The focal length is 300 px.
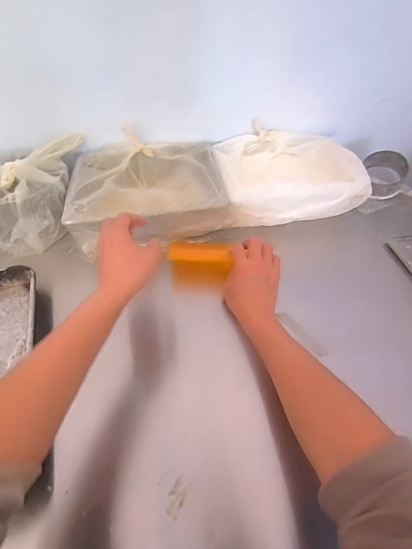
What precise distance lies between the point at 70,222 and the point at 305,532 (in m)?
0.62

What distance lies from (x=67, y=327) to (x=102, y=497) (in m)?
0.39

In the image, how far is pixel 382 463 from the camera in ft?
0.90

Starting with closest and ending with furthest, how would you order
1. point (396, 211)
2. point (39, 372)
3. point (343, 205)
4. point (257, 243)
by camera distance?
point (39, 372) < point (257, 243) < point (343, 205) < point (396, 211)

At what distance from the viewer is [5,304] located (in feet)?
1.86

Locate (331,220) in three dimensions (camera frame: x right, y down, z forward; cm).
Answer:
(29.8, -12.8, 71.4)

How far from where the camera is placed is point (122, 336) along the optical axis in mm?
636

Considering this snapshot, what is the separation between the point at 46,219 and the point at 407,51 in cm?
119.3

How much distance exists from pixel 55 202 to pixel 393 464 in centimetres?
66.0

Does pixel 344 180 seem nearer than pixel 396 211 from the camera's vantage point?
Yes

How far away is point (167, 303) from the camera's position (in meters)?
0.66

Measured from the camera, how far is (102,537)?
0.50m

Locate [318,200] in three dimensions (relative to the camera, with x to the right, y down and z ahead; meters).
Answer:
(0.236, -0.155, 0.634)

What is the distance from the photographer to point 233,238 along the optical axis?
2.219 feet

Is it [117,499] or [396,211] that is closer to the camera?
[117,499]

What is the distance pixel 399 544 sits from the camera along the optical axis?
0.743 feet

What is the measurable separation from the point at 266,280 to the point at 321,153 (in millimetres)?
414

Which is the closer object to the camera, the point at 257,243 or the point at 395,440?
the point at 395,440

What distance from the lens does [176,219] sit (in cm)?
60.6

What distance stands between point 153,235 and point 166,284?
4.20 inches

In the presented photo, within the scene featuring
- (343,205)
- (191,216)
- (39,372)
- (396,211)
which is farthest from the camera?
(396,211)

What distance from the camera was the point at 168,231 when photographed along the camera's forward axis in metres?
0.64

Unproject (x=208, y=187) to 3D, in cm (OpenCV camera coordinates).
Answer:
(0.6, -17.9, 61.9)
